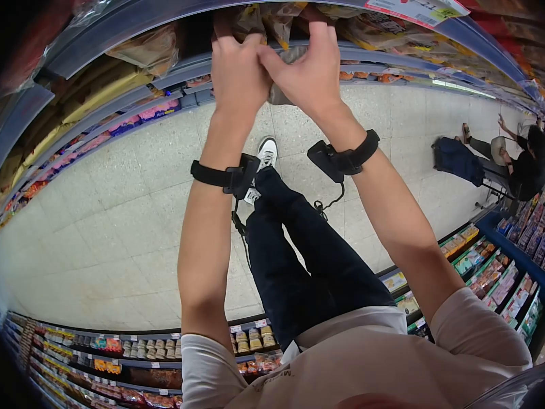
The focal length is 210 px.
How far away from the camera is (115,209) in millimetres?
1030

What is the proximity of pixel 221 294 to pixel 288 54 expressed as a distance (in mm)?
339

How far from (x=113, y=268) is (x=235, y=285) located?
3.178 ft

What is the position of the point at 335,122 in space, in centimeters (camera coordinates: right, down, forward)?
(7.7, -10.2, 23.8)

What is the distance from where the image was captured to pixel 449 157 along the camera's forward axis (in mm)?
1158

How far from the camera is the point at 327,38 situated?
0.184 metres

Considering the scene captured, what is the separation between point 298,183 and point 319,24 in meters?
1.062

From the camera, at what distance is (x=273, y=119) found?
104.2cm

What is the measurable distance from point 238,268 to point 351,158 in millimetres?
1282

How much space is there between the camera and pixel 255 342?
145.5 cm

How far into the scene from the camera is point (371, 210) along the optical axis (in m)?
0.287

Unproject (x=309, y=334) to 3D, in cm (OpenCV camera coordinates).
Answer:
(8.2, 31.6, 42.9)

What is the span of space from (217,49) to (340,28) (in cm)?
27.8

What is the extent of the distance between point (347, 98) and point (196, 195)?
1.131 meters

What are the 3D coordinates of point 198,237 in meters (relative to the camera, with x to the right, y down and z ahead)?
(-0.095, 0.042, 0.254)

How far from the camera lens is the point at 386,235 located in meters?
0.282

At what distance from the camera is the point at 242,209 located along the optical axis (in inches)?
49.78

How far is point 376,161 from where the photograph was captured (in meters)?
0.246
